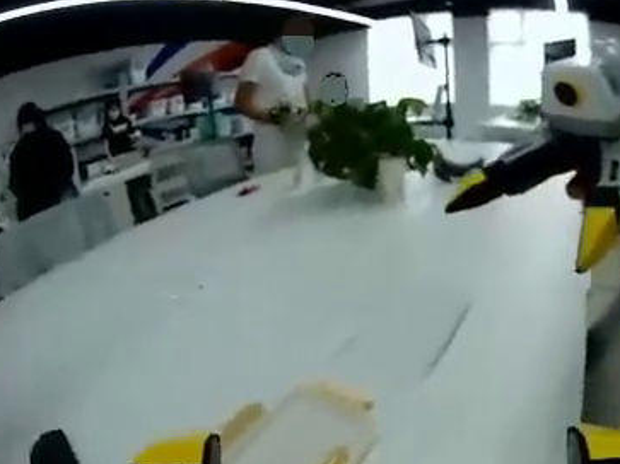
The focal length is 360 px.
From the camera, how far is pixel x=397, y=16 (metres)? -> Depth: 5.208 m.
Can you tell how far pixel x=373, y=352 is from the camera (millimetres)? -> Close to 399 mm.
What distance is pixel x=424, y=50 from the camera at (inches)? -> Roughly 83.4 in from the viewpoint.
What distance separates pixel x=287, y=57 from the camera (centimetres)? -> Pixel x=287, y=57 sits about 167.5 cm away.
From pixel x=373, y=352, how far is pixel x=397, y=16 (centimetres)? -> Close to 624.2 cm.
